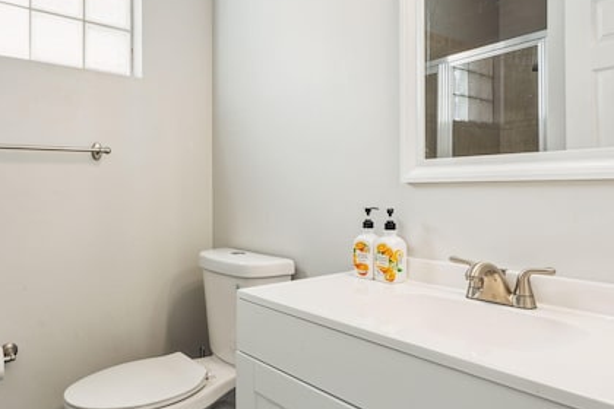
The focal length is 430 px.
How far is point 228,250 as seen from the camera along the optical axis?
71.7 inches

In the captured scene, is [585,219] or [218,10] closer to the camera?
[585,219]

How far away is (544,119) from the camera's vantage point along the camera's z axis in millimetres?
1056

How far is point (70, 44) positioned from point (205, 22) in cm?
62

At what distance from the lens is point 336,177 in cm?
146

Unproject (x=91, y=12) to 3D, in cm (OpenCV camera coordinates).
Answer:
(-90, -80, 169)

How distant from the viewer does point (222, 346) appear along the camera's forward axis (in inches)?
64.2

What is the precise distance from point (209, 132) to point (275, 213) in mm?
600

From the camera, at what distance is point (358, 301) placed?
1.05m

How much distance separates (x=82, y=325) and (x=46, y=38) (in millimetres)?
1133

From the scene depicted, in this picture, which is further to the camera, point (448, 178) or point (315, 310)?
point (448, 178)

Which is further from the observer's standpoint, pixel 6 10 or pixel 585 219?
pixel 6 10

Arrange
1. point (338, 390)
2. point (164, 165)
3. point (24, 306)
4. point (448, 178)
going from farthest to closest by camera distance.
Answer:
1. point (164, 165)
2. point (24, 306)
3. point (448, 178)
4. point (338, 390)

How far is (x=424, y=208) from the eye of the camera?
1251 mm

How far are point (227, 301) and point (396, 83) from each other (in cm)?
96

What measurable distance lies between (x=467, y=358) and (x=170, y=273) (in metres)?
1.45

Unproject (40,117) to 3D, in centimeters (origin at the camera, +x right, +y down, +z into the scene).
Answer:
(-98, -32, 148)

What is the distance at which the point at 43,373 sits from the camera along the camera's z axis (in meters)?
1.51

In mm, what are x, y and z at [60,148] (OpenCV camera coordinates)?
(-911, -208, 1497)

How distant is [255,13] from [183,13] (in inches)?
14.8

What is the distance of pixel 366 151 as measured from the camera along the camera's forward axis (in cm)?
138

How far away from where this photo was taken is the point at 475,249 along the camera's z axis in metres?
1.15

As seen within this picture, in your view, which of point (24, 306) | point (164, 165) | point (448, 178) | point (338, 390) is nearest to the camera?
point (338, 390)
